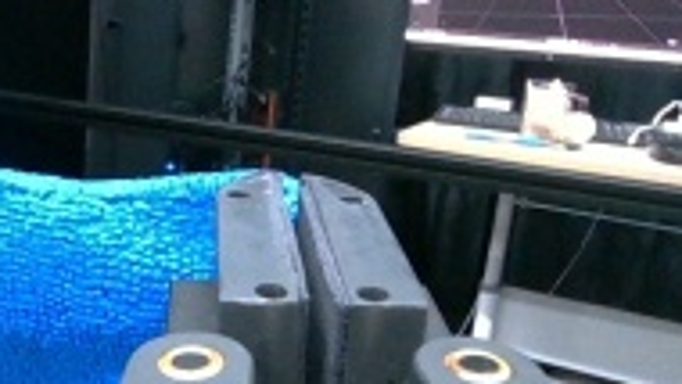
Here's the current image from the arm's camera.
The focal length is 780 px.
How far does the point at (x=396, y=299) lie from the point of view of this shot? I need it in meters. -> 0.08 m.
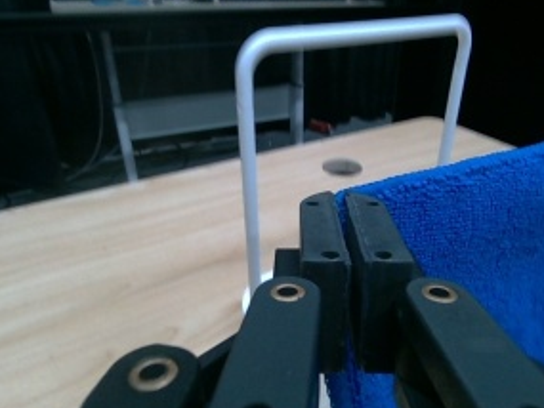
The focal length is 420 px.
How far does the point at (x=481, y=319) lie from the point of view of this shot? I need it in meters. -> 0.06 m.
